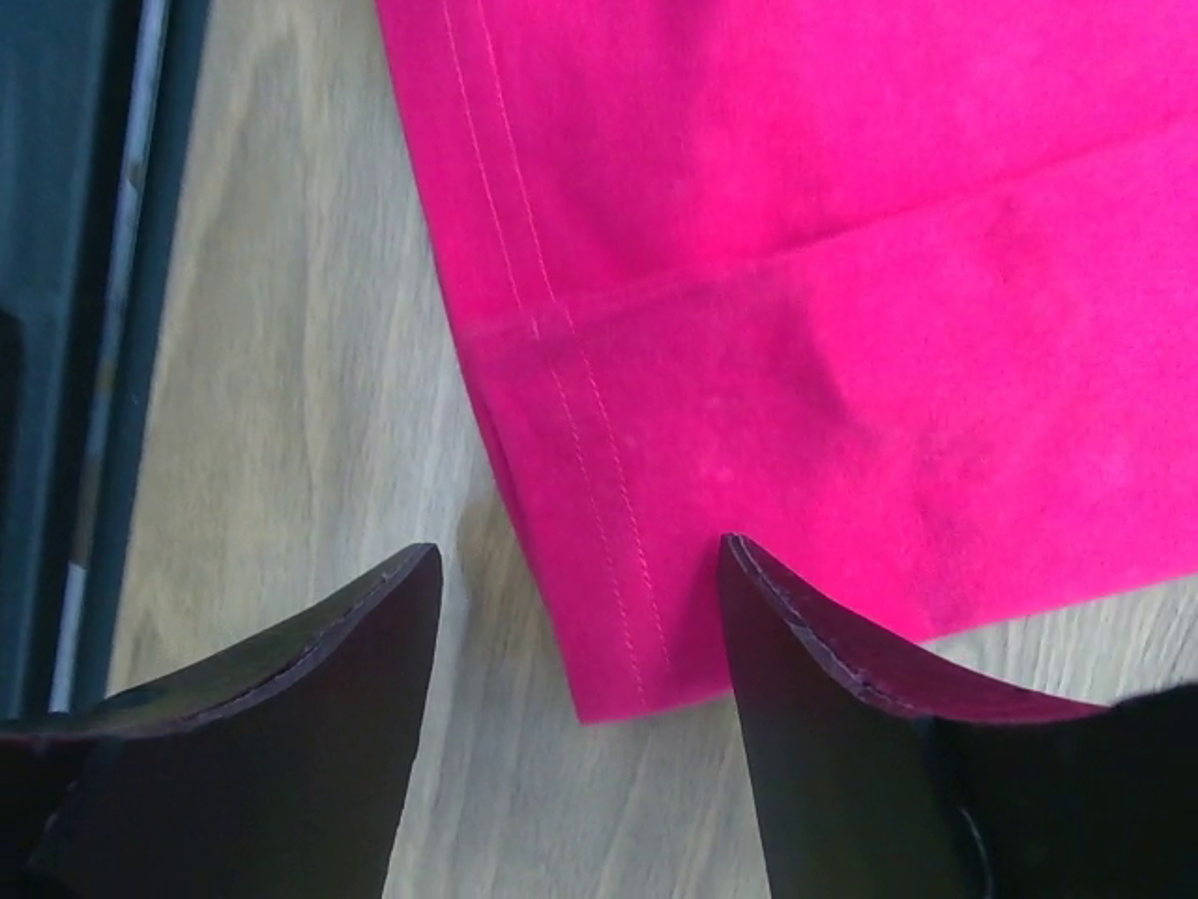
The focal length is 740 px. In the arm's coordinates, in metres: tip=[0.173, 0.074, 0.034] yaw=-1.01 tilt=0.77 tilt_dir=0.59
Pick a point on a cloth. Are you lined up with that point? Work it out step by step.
Cloth: at (826, 281)
Where the gripper would land if lowered vertically: (579, 541)
Offset right in the image: about 0.051 m
Offset up in the image: about 0.053 m
Image right, in the arm's axes = (cos(yaw), sin(yaw)) = (cos(-1.01), sin(-1.01)) = (0.532, -0.847)
Image up, in the arm's axes = (-sin(yaw), cos(yaw)) = (0.847, 0.532)
Move = offset right * image right + offset up * image up = 0.051 * (0.532, -0.847) + 0.053 * (0.847, 0.532) = (0.072, -0.015) m
New position = tip + move = (0.173, 0.074) + (0.072, -0.015) = (0.245, 0.059) m
Distance to move = sqrt(0.072^2 + (-0.015)^2) = 0.074 m
Lined up (within 0.02 m)? 0.074 >= 0.02, so no
